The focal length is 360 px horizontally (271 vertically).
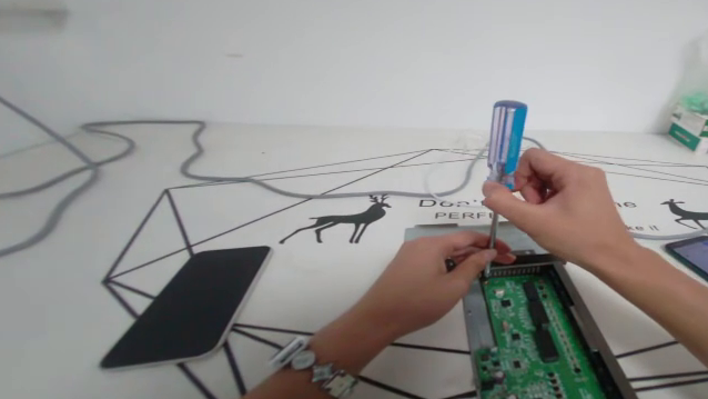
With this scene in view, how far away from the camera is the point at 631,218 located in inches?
15.66

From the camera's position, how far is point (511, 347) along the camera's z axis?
0.906 ft

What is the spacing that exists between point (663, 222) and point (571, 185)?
313mm

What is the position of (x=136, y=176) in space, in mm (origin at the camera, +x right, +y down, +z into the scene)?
(-298, -51, 707)

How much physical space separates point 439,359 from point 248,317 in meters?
0.172

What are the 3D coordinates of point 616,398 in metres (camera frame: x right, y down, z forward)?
(0.168, 0.180, 0.211)

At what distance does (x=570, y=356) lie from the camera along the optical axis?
0.254 metres

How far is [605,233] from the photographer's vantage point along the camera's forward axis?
7.76 inches

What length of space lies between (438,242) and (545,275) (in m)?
0.141

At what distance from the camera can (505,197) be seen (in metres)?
0.223

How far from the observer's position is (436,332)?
313 millimetres

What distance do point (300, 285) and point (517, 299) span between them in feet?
0.676

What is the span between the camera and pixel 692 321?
0.536 feet

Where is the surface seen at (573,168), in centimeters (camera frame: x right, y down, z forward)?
(13.8, -2.6, 20.7)

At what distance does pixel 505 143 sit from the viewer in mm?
213

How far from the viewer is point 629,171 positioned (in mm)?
523
